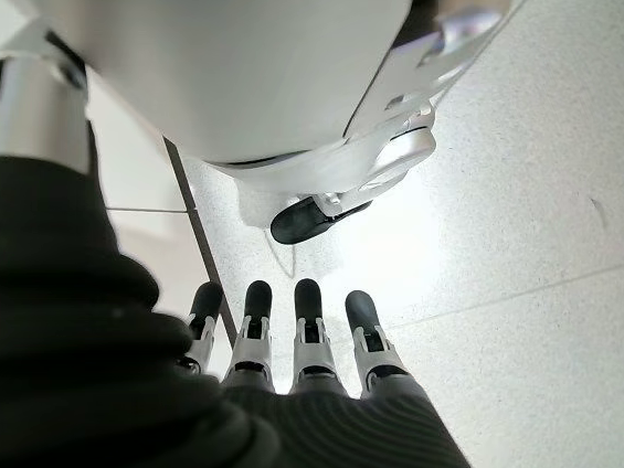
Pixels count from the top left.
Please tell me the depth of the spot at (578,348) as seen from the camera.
approx. 60.6cm

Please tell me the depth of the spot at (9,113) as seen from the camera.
approx. 5.9cm

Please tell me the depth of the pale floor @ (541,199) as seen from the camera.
approx. 60.1cm

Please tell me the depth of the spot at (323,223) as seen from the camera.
approx. 57.8cm

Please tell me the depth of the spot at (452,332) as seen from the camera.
approx. 61.3cm

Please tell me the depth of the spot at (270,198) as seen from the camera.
approx. 61.9cm

